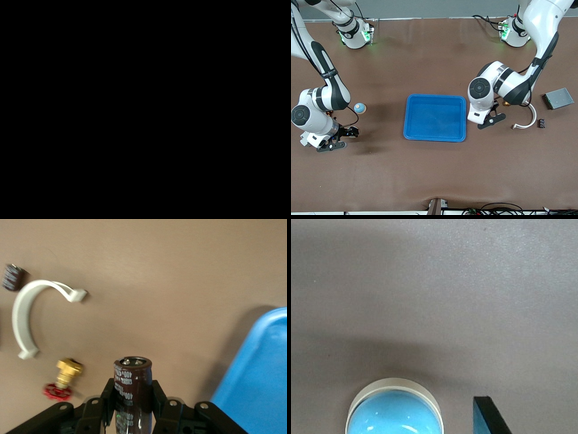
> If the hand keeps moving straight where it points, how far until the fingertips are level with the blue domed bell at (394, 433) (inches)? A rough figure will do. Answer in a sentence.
The forward offset of the blue domed bell at (394, 433) from the gripper's fingertips along the gripper's pointing direction is 1in.
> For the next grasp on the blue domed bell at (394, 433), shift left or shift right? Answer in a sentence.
Compared with the jaws, the blue domed bell at (394, 433) is off to the right.
